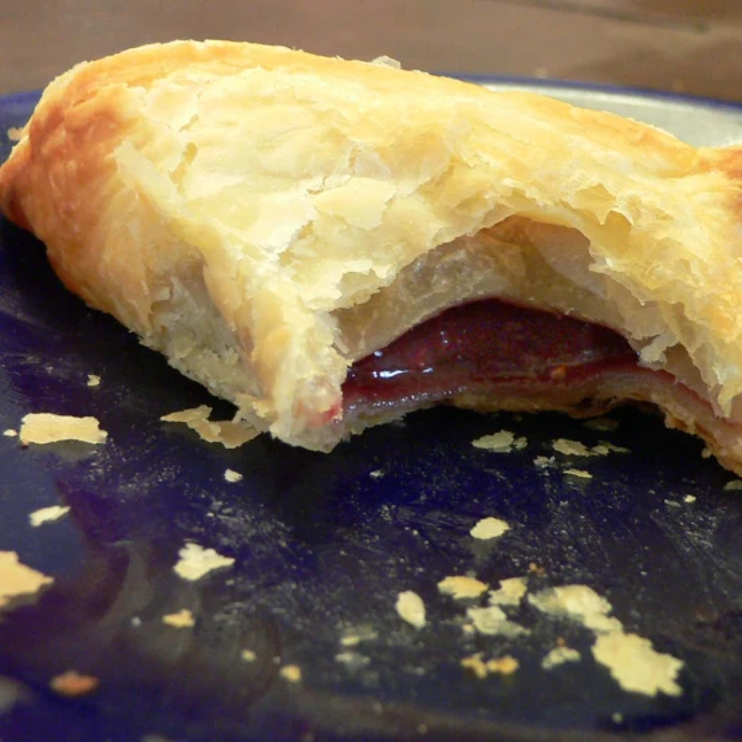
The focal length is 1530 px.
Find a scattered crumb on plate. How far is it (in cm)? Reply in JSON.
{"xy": [214, 427], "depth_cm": 19.6}
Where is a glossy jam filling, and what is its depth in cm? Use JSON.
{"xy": [488, 352], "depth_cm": 21.2}
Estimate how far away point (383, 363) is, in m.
0.208
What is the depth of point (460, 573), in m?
0.175
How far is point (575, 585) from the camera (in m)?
0.175
